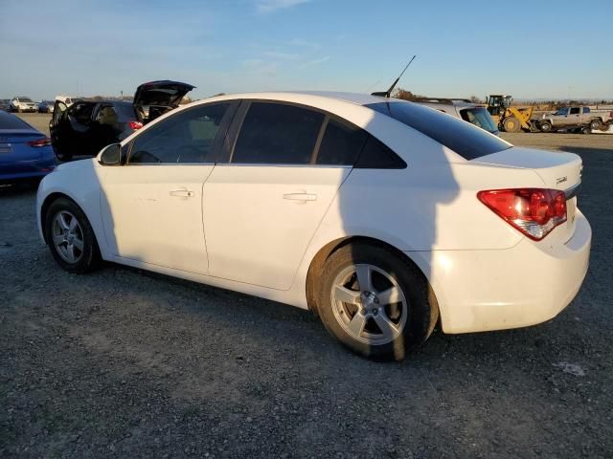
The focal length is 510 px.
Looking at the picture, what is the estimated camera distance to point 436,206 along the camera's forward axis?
2.71m

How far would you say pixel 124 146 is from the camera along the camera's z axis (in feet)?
13.5

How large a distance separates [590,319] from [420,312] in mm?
1616

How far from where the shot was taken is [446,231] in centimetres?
268

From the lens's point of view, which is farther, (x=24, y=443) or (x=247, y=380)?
(x=247, y=380)

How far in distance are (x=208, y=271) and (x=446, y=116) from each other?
2.06 metres

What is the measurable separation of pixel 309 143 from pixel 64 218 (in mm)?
2604

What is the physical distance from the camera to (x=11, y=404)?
2623 millimetres

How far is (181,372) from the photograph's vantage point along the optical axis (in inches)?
117

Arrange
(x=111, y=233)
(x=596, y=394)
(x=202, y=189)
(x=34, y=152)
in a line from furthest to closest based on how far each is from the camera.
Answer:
(x=34, y=152)
(x=111, y=233)
(x=202, y=189)
(x=596, y=394)

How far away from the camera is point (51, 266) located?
15.8 feet

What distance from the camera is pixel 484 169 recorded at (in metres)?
2.72

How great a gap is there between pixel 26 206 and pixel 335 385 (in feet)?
21.6

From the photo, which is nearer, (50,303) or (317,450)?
(317,450)

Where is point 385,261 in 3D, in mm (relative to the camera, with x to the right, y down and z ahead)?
(444, 180, 2863)

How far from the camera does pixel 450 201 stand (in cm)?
268

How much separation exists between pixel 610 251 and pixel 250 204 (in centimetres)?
397

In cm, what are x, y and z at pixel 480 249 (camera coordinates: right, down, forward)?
(90, 10, 263)

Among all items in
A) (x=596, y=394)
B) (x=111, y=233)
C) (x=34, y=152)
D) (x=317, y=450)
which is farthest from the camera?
(x=34, y=152)

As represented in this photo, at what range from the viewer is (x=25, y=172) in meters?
8.00

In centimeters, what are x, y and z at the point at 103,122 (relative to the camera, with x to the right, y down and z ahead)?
(-438, -231, 1102)

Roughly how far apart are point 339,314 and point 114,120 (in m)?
9.31
